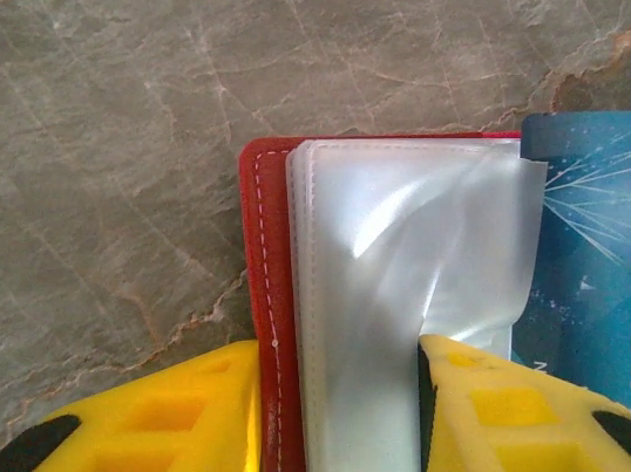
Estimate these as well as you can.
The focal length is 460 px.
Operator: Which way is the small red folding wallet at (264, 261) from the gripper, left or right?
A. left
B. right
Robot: A. left
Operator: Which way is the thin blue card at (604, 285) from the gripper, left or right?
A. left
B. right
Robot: B. right
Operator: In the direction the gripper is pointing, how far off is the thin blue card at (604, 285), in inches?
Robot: 0.4 inches.
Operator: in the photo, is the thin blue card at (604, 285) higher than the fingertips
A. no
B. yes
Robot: B. yes
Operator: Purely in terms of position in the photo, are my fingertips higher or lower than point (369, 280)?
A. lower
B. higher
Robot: A. lower
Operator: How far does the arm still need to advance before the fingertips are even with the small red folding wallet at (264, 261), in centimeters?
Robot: 0.6 centimeters.
